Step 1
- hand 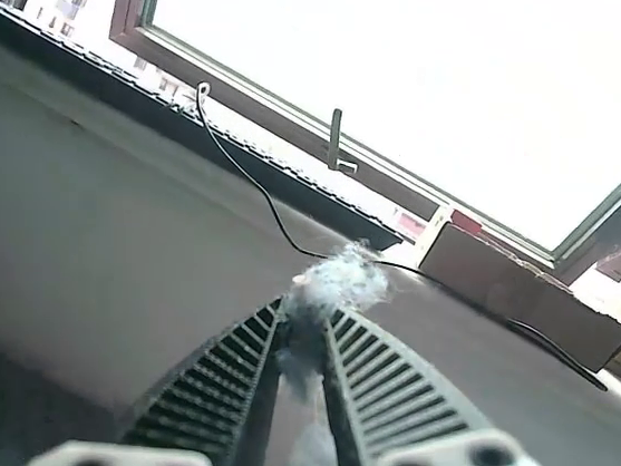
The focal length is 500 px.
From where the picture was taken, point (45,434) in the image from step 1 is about 18 inches away.
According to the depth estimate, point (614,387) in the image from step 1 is 18 inches from the camera.
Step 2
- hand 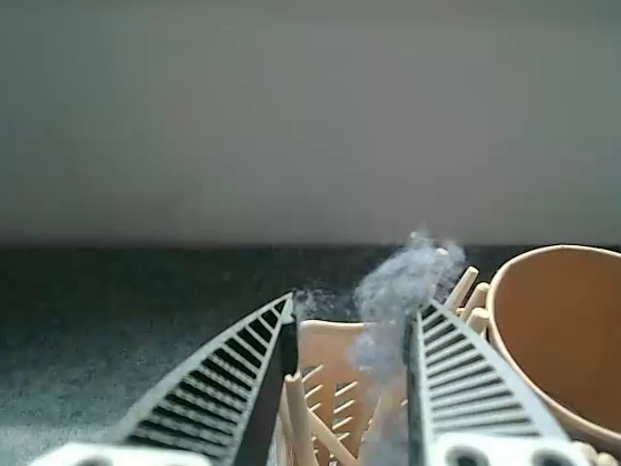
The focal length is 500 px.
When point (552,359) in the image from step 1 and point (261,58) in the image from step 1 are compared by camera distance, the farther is point (261,58) in the image from step 1.
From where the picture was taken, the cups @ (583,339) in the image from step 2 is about 8 inches away.
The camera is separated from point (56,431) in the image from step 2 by 13 inches.
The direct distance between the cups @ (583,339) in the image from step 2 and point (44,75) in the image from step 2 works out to 15 inches.
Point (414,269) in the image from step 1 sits 17 inches from the camera.
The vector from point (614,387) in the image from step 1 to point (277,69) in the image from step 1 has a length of 24 inches.
